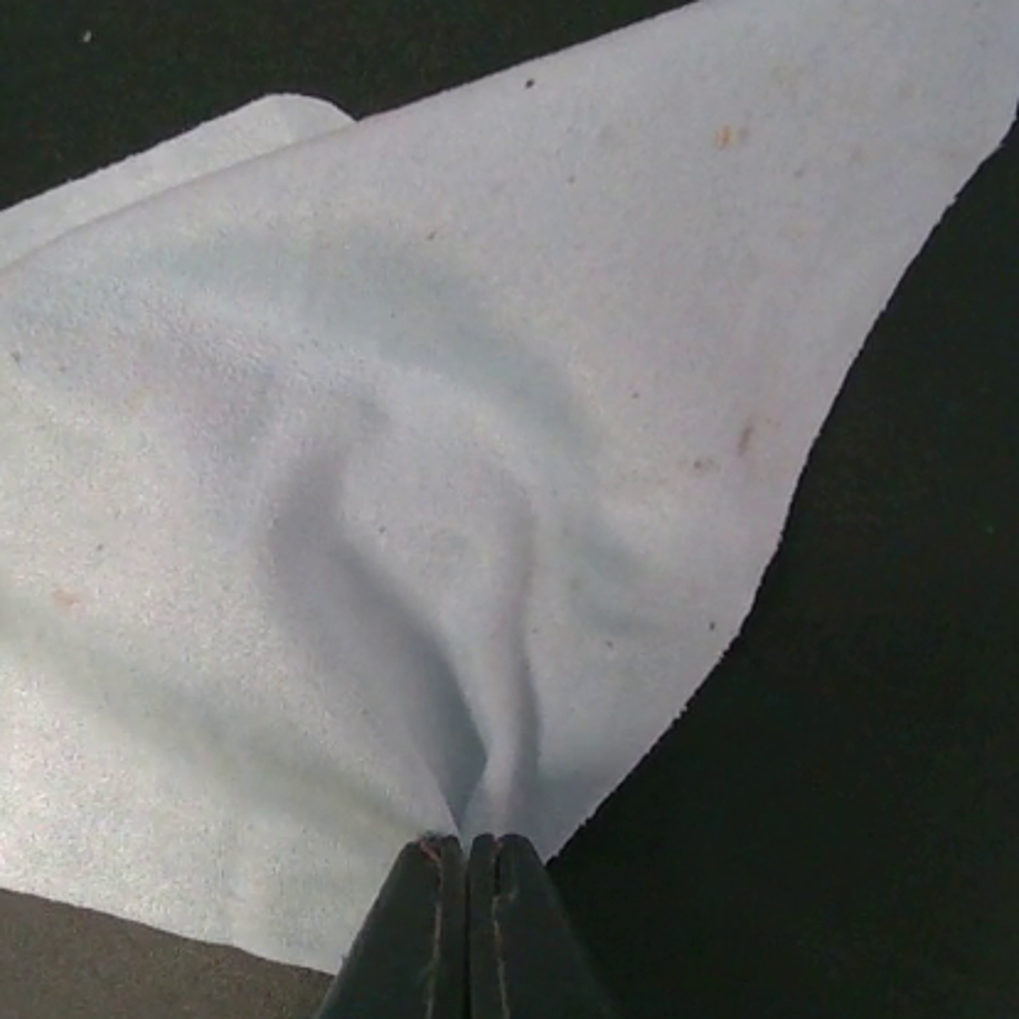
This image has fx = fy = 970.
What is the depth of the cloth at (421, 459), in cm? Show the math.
True span ≈ 8.3 cm
Edge pixels: (274, 99), (574, 830)
Span in the image = √((574 - 274)² + (830 - 99)²) = 790 px
Distance = focal length × true span / span in the image = 970 × 8.3 / 790 = 10.2 cm
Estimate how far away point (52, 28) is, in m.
0.106
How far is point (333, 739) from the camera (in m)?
0.098
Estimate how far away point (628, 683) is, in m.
0.097
